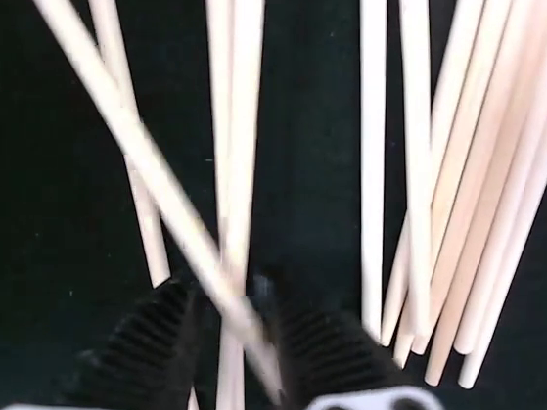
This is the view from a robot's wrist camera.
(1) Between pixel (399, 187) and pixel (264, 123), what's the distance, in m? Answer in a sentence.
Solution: Taking depth into account, pixel (399, 187) and pixel (264, 123) are 0.042 m apart.
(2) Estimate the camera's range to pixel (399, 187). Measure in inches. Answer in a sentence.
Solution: The estimated depth of pixel (399, 187) from the camera is 4.9 in.
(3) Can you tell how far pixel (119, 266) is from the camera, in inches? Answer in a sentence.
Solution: The camera is separated from pixel (119, 266) by 5.1 in.
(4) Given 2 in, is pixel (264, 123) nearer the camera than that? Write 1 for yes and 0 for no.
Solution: 0
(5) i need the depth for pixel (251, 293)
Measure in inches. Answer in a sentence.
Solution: Pixel (251, 293) is at a depth of 5.1 in.
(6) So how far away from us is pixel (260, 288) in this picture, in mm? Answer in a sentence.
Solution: The distance between the lens and pixel (260, 288) is 124 mm.
